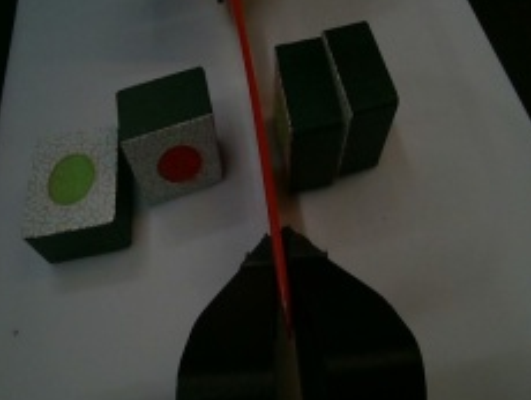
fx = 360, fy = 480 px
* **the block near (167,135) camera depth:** 131 millimeters
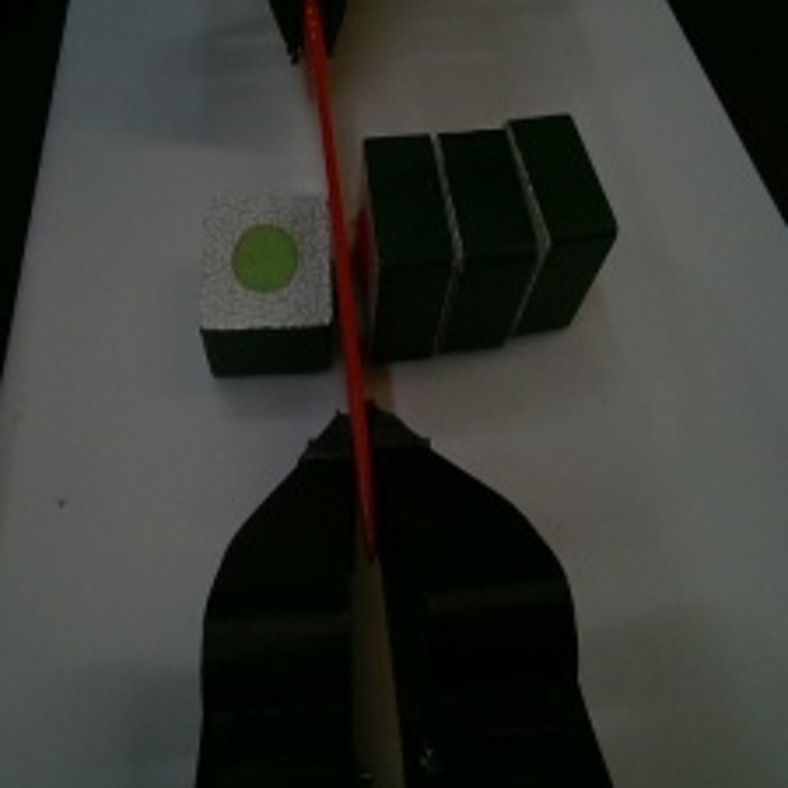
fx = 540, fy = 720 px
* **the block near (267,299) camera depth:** 144 millimeters
